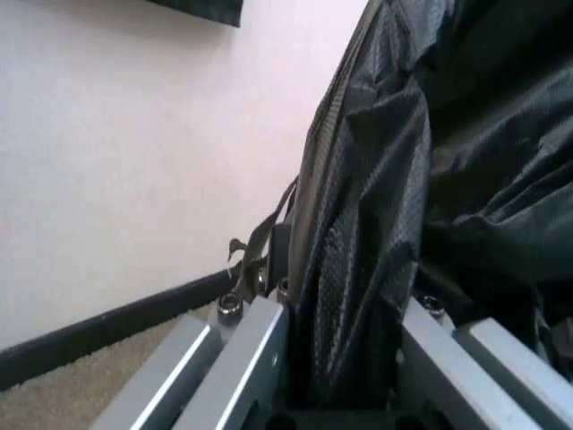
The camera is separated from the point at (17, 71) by 28.2 centimeters.
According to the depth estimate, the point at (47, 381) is 41.9 centimeters from the camera.
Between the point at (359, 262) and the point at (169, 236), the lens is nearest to the point at (359, 262).
